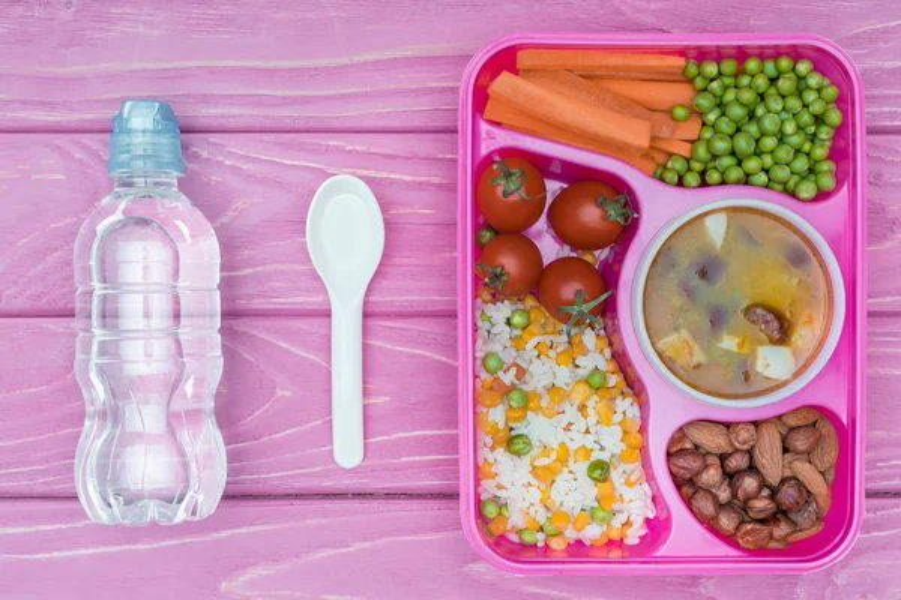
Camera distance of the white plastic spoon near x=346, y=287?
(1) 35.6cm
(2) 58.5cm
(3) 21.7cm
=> (2)
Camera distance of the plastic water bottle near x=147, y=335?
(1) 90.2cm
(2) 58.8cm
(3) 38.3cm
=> (2)
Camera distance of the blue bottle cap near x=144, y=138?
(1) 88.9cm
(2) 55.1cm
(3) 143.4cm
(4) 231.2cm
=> (2)
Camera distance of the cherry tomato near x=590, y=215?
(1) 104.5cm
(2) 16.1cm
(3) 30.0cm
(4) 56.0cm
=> (4)
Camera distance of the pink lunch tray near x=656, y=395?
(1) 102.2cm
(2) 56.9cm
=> (2)
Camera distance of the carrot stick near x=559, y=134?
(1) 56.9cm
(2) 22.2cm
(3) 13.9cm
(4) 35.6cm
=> (1)
